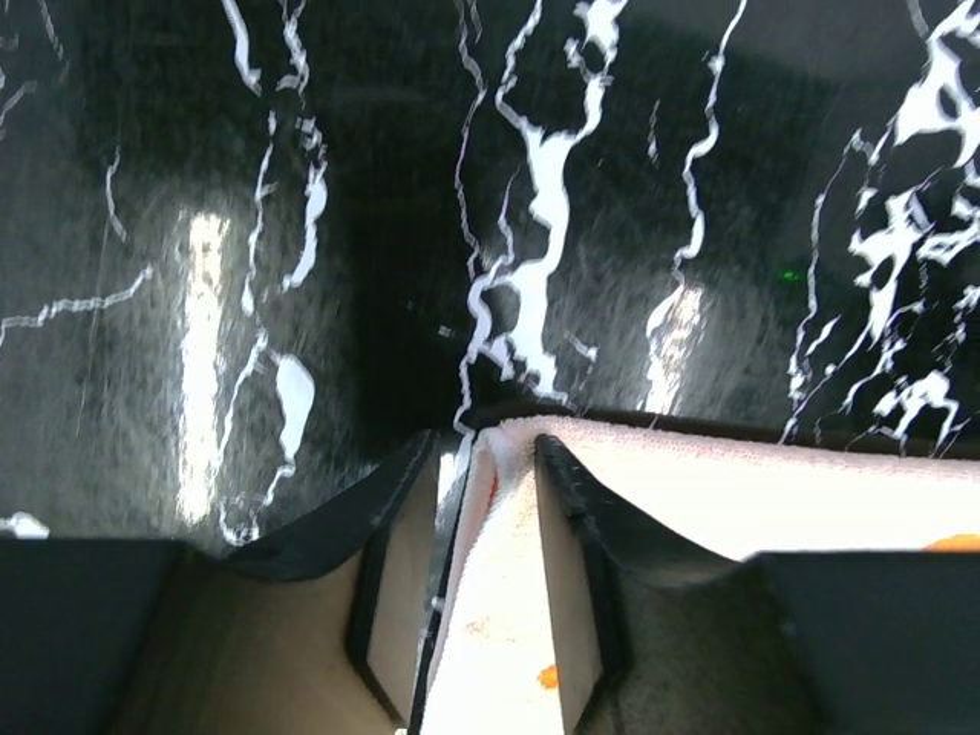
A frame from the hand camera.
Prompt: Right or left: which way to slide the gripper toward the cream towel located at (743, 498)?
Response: Confirmed: right.

